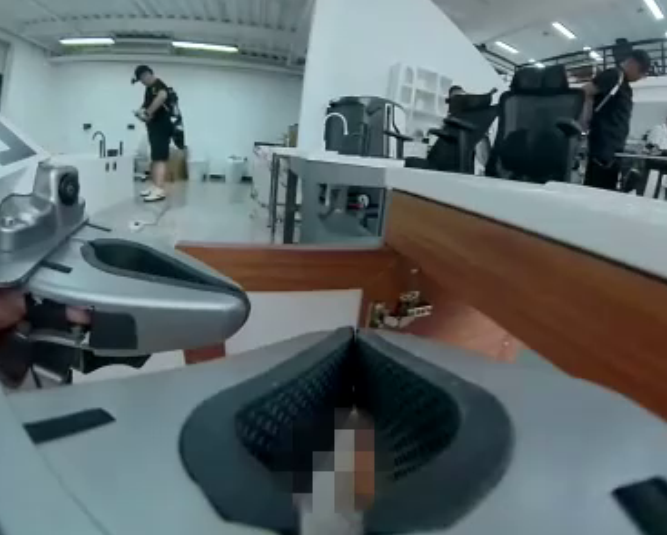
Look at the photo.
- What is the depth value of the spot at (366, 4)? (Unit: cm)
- 262.2 centimetres.
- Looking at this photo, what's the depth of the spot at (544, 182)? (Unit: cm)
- 118.8 centimetres.
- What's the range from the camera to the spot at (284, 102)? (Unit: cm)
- 509.4 centimetres.
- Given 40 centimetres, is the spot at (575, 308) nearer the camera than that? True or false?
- True.
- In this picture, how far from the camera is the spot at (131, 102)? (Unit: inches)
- 175.0 inches.
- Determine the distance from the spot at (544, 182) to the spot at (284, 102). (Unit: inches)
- 213.6 inches.
